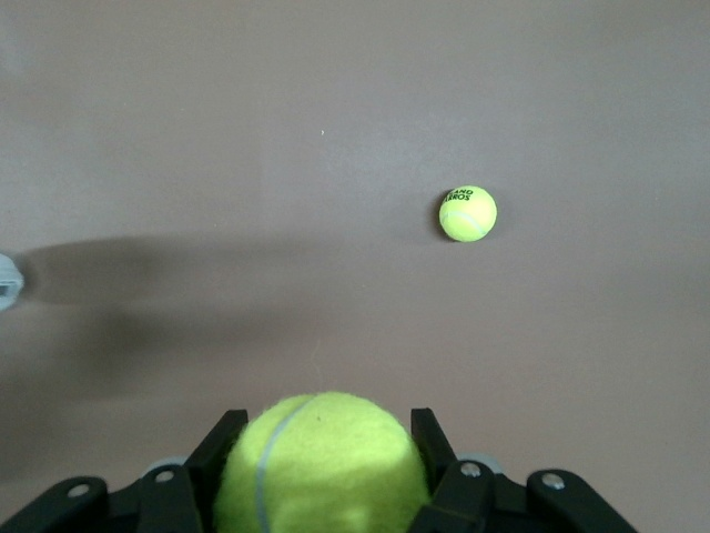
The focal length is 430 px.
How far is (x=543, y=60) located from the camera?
0.532 metres

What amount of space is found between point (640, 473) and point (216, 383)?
0.629 m

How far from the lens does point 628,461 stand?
24.69 inches

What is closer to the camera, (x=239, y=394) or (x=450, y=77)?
(x=450, y=77)

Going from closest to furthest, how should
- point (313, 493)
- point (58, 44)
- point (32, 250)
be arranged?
1. point (313, 493)
2. point (58, 44)
3. point (32, 250)

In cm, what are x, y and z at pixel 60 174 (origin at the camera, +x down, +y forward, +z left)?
(-11.4, 51.9, 36.3)

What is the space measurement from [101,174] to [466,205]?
44.3cm

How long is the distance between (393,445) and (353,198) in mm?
454

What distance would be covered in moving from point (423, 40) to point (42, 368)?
0.639m

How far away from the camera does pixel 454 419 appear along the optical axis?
1.968 ft

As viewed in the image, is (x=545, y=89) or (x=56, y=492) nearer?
(x=56, y=492)

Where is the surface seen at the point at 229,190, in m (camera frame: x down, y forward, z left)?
(-0.097, 0.534, 0.160)

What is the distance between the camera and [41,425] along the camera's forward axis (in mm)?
566

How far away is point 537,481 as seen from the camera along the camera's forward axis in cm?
10.2

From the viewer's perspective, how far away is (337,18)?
51.0 cm

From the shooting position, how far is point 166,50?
505 millimetres

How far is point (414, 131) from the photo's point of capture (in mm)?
537

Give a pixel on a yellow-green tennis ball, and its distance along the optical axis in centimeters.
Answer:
(322,466), 10.1 centimeters
